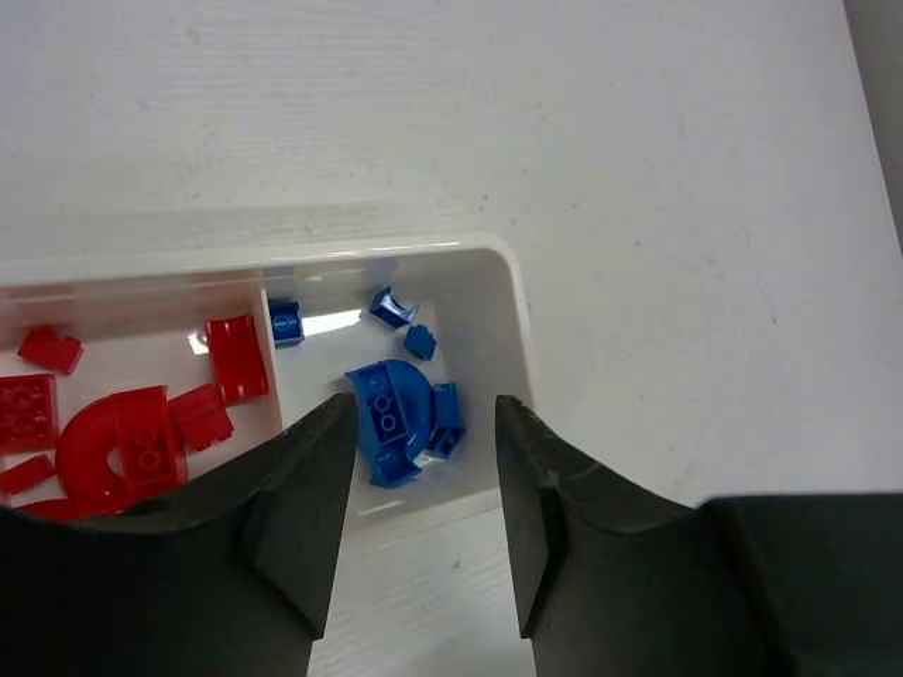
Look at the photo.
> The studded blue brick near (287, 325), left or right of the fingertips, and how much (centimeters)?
6.0 centimeters to the left.
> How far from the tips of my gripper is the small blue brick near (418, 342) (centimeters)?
9.6 centimeters, roughly.
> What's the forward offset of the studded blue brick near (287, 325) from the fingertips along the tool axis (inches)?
2.4 inches along the approach axis.
